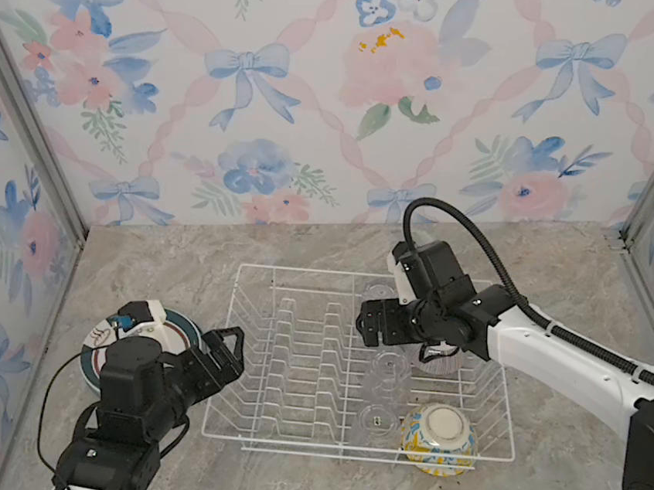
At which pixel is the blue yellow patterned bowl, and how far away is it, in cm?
(441, 440), 85.9 cm
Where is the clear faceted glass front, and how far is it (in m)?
(377, 423), 0.837 m
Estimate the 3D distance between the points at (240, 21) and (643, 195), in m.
0.857
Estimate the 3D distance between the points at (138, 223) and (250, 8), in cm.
53.3
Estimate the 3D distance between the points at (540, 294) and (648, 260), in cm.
28.1
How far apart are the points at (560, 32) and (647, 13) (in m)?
0.131
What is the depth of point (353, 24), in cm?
92.6
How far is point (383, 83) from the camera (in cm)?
99.9
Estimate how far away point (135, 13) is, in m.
0.908
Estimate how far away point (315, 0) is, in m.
0.901
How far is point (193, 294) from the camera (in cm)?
112.6
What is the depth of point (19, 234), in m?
1.045
